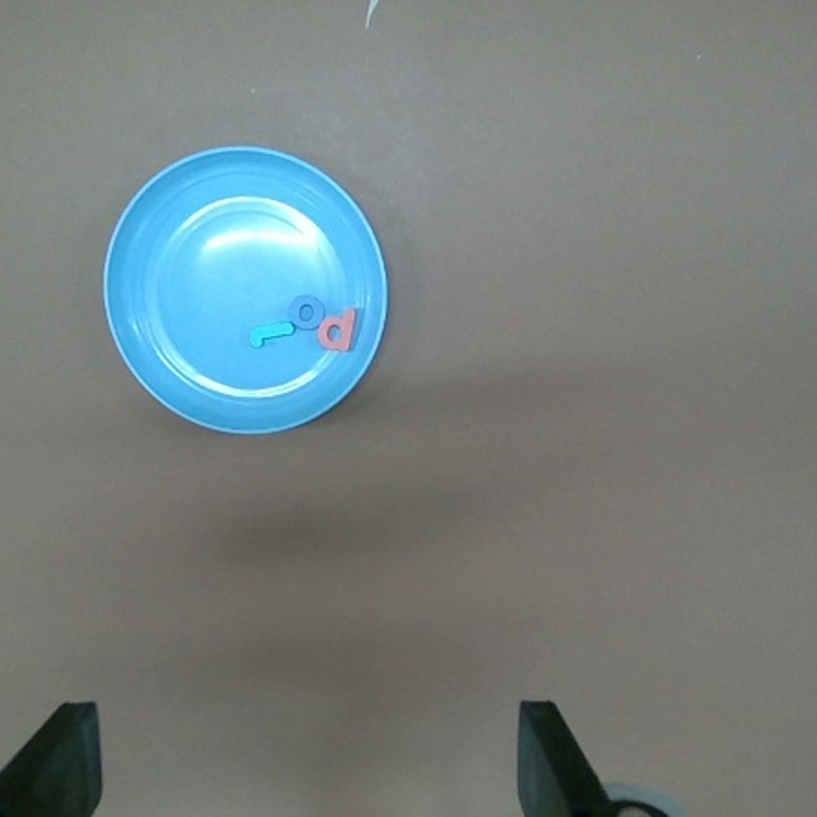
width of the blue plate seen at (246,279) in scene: 7.8 inches
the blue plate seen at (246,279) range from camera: 20.3 inches
